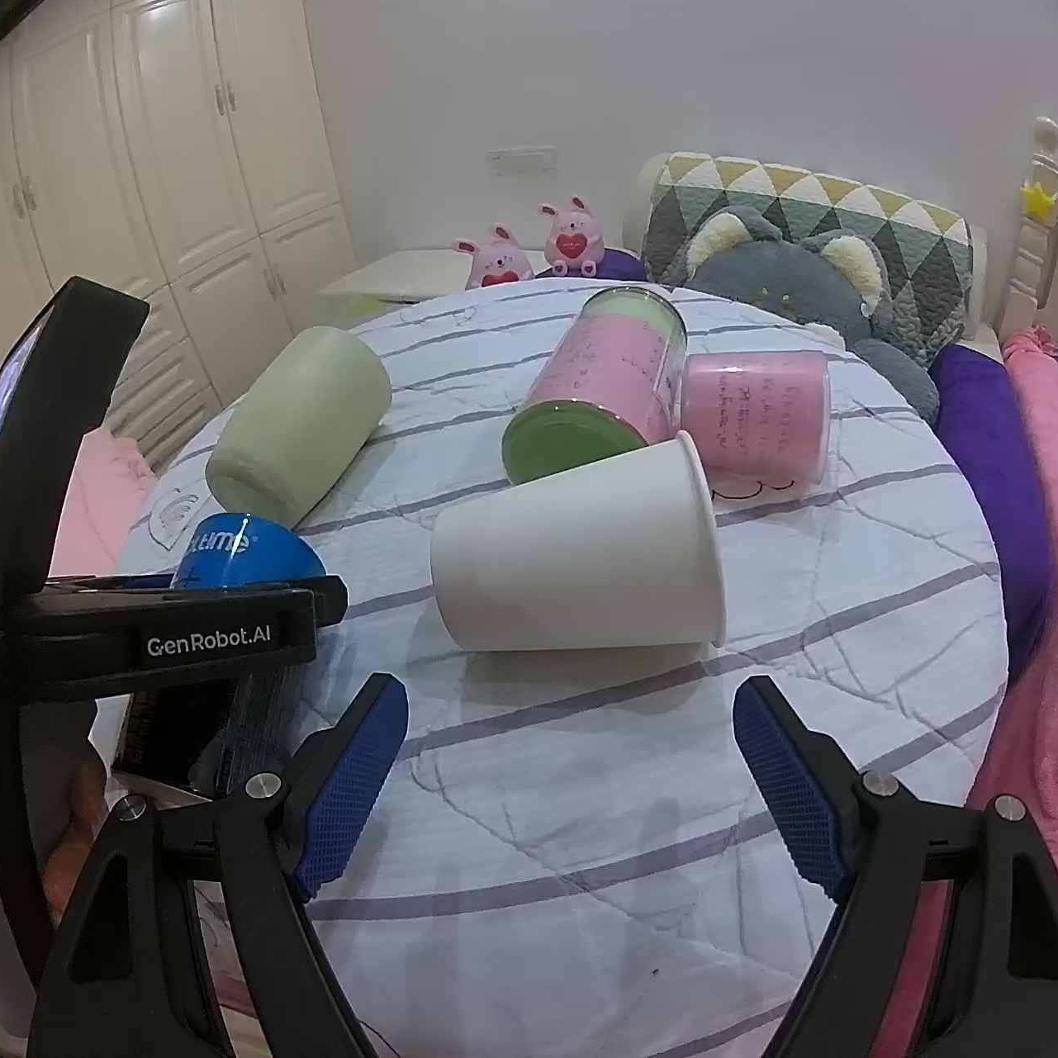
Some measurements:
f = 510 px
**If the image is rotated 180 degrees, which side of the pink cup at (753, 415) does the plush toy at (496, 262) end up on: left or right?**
Right

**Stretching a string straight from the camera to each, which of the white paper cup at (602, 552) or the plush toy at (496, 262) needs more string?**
The plush toy

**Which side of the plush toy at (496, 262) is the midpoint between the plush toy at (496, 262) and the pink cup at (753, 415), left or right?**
Right

